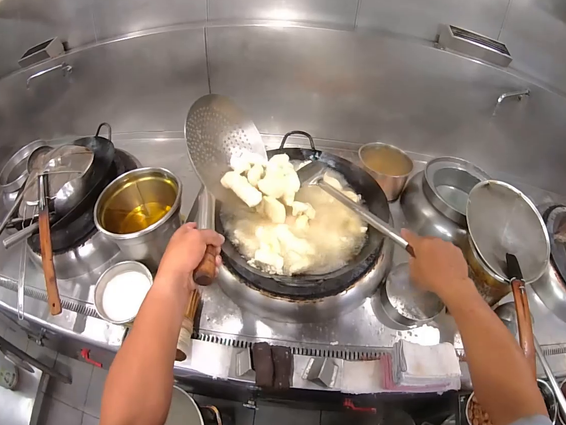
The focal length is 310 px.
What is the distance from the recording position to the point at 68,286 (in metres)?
0.840

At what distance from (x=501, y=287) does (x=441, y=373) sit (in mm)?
298

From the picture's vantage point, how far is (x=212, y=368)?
62.4 cm

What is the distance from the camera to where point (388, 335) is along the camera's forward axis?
0.738 metres

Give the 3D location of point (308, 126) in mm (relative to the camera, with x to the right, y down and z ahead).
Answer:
(103, -376, 1332)

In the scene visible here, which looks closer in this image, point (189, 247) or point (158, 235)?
point (189, 247)

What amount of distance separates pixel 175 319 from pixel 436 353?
1.853 feet

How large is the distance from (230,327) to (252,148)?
47.0cm

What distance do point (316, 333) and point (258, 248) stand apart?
0.905ft

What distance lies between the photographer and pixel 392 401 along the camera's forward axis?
3.007 ft

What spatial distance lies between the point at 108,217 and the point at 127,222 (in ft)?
0.192

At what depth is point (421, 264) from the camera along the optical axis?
43.6cm

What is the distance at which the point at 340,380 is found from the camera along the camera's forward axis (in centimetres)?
60.6

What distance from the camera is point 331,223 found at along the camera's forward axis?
0.743 metres

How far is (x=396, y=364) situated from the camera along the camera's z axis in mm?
572

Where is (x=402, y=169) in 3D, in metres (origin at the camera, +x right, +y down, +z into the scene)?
(0.401, -0.151, 1.004)

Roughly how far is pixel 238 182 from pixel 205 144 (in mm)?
123

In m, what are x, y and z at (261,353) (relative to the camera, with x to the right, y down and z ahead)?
(-0.048, 0.283, 0.587)

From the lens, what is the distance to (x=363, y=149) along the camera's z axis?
40.60 inches

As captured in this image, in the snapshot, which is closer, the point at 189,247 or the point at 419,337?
the point at 189,247
